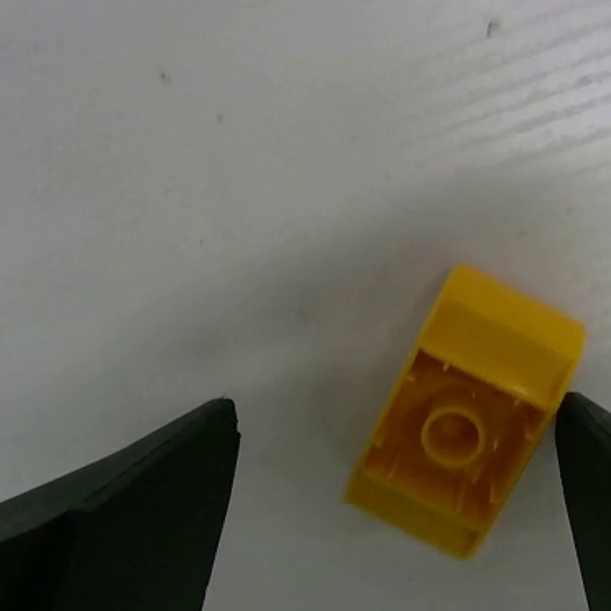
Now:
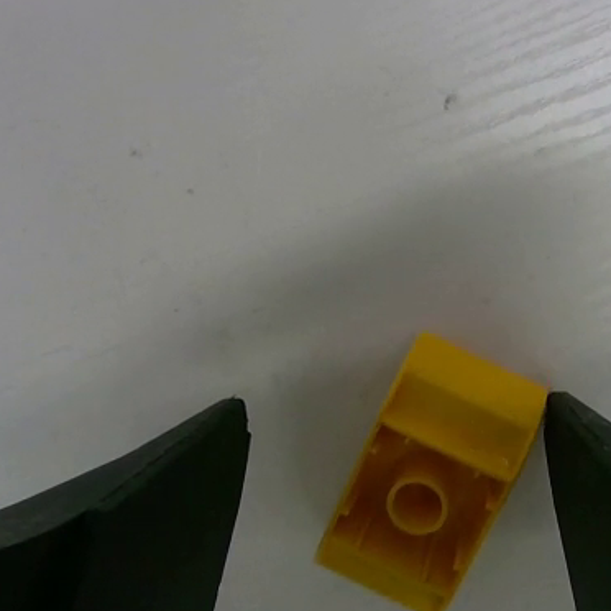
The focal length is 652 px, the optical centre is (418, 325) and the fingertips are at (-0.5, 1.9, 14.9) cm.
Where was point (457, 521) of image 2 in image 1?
[494, 452]
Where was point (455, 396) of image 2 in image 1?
[495, 324]
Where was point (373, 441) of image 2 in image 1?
[410, 368]
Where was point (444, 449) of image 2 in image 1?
[484, 375]
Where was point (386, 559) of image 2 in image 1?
[419, 491]
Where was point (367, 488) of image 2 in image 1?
[400, 419]
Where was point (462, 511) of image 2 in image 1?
[499, 442]
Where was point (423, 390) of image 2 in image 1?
[462, 315]
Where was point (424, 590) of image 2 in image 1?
[457, 525]
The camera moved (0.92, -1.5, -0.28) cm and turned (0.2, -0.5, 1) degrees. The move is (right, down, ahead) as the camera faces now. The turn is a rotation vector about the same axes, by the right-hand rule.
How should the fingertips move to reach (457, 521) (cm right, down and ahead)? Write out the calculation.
Match in image 1: (494, 452)
Lens distortion: small
Corrected for the turn = (494, 452) rotated by (-0.2, 0.5, -1) degrees = (502, 453)
Disparity in y = 453 − 521 = -68 px
Pixels from centre = 453 − 325 = 128 px
Depth = (focal length × move down − pixels from centre × move ahead) / disparity = (652 × (-1.5) − 128 × (-0.28)) / (-68) = (-978 − (-35.84)) / (-68) = -942.16 / (-68) = 13.9 cm
Right of the camera = (x − centre x) × depth / focal length = (457 − 418) × 13.9 / 652 = 0.8 cm
Down from the camera = (y − centre y) × depth / focal length = (521 − 325) × 13.9 / 652 = 4.2 cm
From the fingertips = (right, down, depth) − fingertips = (0.8, 4.2, 13.9) − (-0.5, 1.9, 14.9) = (1.3, 2.3, -1.0) cm
Is that point where the fingertips would close? yes
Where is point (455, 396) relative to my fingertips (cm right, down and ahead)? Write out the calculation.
Match in image 1: (495, 324)
Lens distortion: small
Corrected for the turn = (495, 324) rotated by (-0.2, 0.5, -1) degrees = (501, 325)
Disparity in y = 325 − 396 = -71 px
Pixels from centre = 325 − 325 = 0 px
Depth = (focal length × move down − pixels from centre × move ahead) / disparity = (652 × (-1.5) − 0 × (-0.28)) / (-71) = (-978 − 0) / (-71) = -978 / (-71) = 13.8 cm
Right of the camera = (x − centre x) × depth / focal length = (455 − 418) × 13.8 / 652 = 0.8 cm
Down from the camera = (y − centre y) × depth / focal length = (396 − 325) × 13.8 / 652 = 1.5 cm
From the fingertips = (right, down, depth) − fingertips = (0.8, 1.5, 13.8) − (-0.5, 1.9, 14.9) = (1.3, -0.4, -1.1) cm
Is that point where the fingertips would close? maybe
